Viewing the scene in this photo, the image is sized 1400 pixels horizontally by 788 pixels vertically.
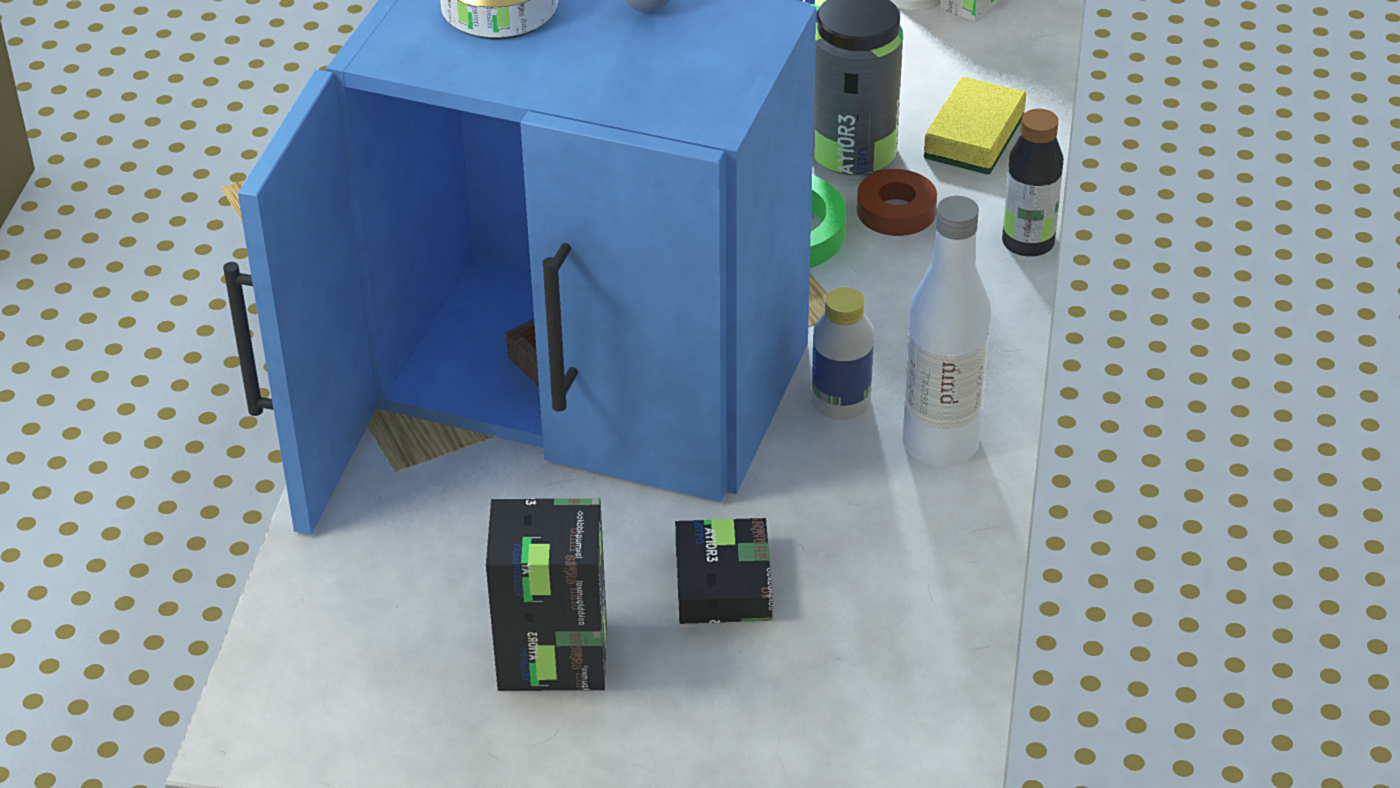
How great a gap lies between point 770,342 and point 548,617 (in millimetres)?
316

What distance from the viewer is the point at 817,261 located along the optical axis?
2177 millimetres

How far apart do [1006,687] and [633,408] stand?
34.7 centimetres

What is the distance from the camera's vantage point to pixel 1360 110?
3698 mm

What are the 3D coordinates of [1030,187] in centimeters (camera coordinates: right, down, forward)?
(27.3, -17.1, 213.9)

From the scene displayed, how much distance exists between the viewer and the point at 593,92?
1.810m

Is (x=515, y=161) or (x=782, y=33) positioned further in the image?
(x=515, y=161)

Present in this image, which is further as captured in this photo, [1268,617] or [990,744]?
[1268,617]

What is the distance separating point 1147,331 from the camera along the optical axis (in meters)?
3.352

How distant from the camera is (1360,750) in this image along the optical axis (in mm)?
2838

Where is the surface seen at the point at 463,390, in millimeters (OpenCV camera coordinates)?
(-188, -3, 2052)

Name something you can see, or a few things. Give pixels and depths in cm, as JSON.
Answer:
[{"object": "jar", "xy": [857, 85], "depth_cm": 220.0}, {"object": "bottle", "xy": [1033, 186], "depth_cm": 213.7}]

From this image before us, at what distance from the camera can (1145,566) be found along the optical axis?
9.989 ft

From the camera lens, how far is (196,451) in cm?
320.4

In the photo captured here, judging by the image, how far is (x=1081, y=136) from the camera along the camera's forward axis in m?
3.659

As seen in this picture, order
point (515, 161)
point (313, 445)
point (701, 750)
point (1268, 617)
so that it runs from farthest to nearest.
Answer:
point (1268, 617) > point (515, 161) > point (313, 445) > point (701, 750)

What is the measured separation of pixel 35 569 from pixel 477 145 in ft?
3.992

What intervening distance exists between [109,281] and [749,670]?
1.827 metres
